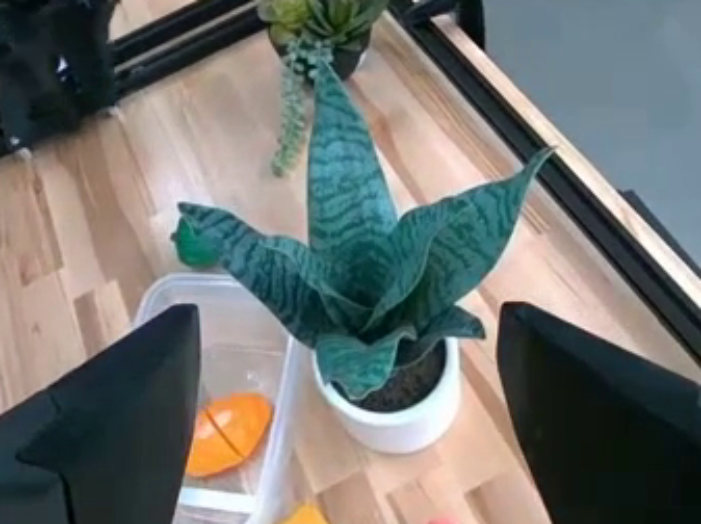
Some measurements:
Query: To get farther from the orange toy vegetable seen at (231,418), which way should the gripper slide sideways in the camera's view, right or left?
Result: right
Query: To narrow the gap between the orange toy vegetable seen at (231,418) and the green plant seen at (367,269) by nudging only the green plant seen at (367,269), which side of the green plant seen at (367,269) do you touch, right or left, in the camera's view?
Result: right
